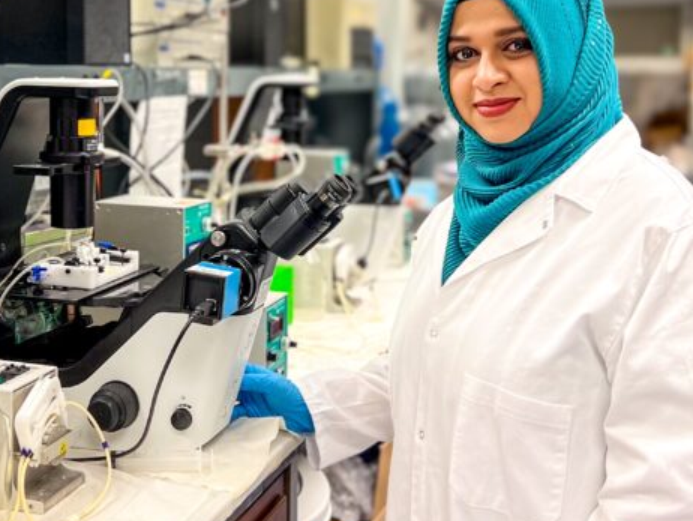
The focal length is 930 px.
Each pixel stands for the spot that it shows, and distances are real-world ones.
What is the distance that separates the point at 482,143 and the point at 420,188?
1917mm

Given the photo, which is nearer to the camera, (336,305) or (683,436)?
(683,436)

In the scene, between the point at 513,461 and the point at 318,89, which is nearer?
the point at 513,461

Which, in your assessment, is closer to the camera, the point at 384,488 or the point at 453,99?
the point at 453,99

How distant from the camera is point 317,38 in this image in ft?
11.6

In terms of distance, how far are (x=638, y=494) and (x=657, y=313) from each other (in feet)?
0.66

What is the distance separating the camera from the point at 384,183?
2.41m

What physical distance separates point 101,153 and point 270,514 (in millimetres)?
594

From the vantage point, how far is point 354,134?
382 cm

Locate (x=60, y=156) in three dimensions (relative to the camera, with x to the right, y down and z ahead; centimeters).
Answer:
(-39, -14, 128)

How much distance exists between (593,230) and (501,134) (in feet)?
0.58

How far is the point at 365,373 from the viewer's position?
1448 millimetres

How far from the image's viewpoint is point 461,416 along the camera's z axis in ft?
3.78

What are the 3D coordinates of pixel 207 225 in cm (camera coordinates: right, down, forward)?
(-24, -6, 165)

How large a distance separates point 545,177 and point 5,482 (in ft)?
2.53

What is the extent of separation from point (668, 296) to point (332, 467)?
3.49ft

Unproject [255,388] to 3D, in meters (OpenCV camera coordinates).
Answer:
(-0.14, 0.19, 1.42)

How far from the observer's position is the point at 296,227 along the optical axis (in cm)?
120

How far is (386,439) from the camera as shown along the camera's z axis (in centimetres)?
146

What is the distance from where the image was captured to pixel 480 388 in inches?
44.6

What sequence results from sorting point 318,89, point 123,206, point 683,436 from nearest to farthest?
1. point 683,436
2. point 123,206
3. point 318,89

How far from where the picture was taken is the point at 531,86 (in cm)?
115

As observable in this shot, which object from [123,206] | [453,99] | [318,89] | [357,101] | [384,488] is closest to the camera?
[453,99]
